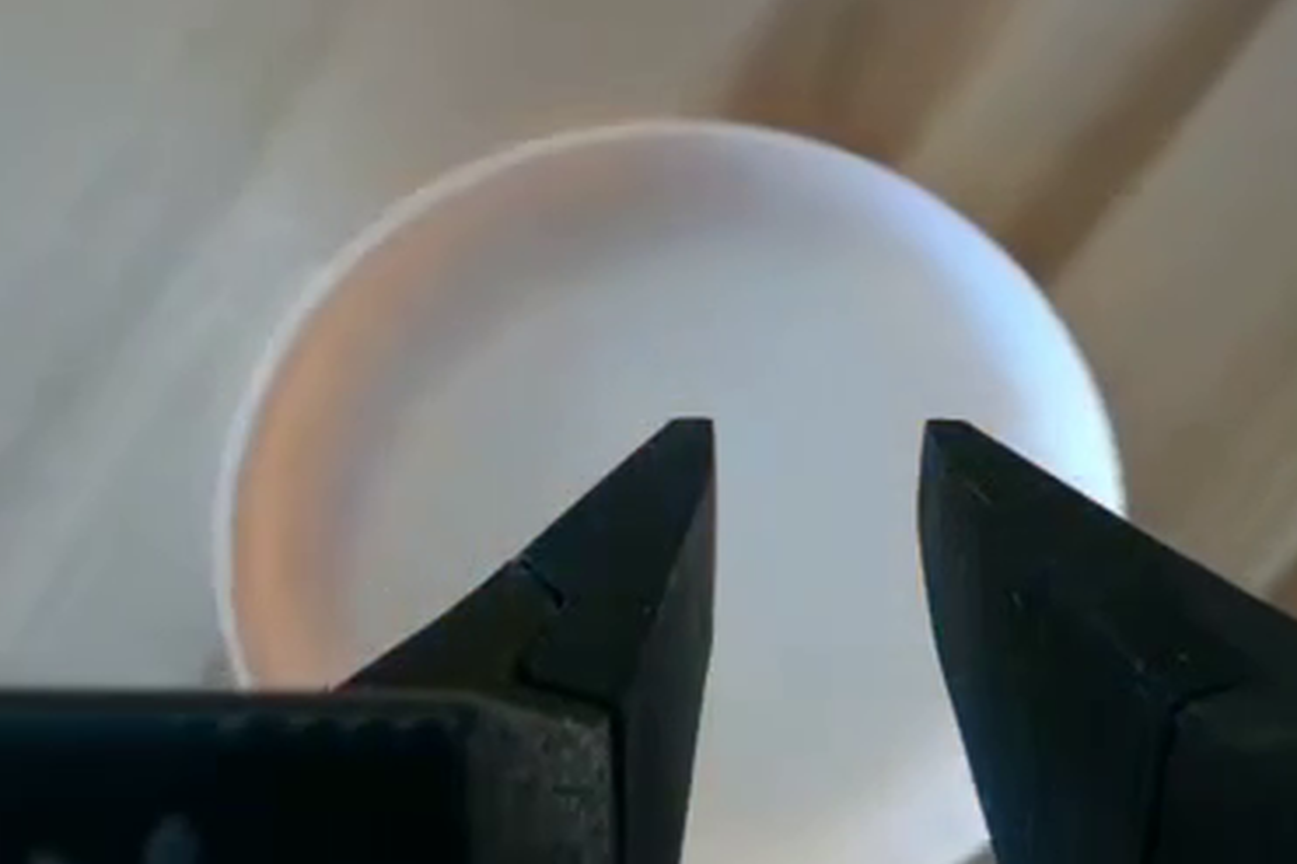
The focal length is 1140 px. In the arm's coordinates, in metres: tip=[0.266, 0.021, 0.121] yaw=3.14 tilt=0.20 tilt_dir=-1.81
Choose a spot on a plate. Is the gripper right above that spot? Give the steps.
Plate: at (645, 271)
Where the gripper would land: (748, 271)
Offset right in the image ≈ -0.022 m
Offset up in the image ≈ 0.000 m
Image right, in the arm's axes = (cos(yaw), sin(yaw)) = (cos(3.14), sin(3.14)) = (-1.000, 0.002)
Image up, in the arm's axes = (-sin(yaw), cos(yaw)) = (-0.002, -1.000)
Move = offset right × image right + offset up × image up = -0.022 × (-1.000, 0.002) + 0.000 × (-0.002, -1.000) = (0.022, 0.000) m
Target = tip + move = (0.266, 0.021) + (0.022, 0.000) = (0.288, 0.021) m
Length of the move = √(0.022² + 0.000²) = 0.022 m
Lined up (within 0.02 m)? 0.022 ≥ 0.02, so no
